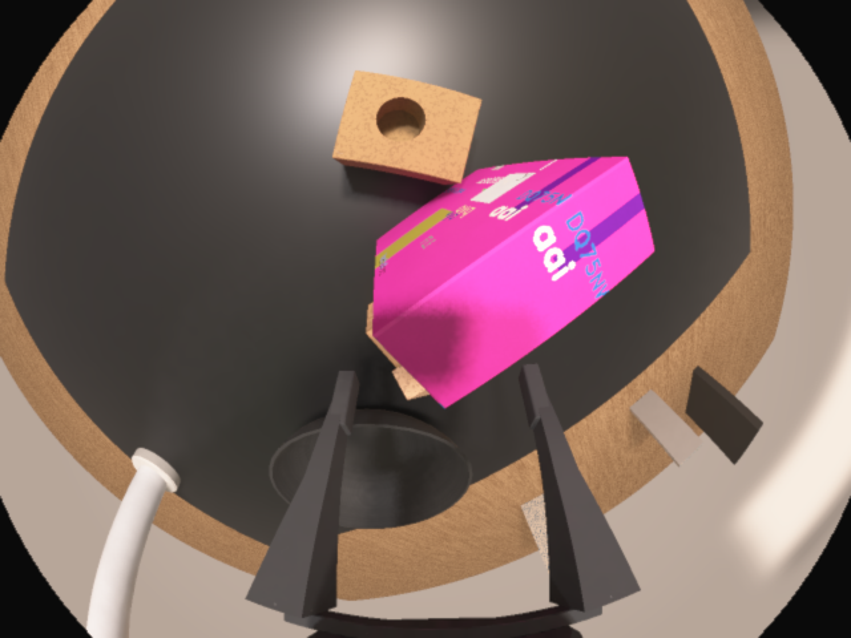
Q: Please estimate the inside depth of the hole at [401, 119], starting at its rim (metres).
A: 0.027
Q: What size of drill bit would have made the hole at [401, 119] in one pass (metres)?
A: 0.026
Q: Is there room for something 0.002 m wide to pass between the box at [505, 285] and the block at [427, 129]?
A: Yes
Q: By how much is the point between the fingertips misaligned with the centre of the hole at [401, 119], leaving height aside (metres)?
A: 0.119
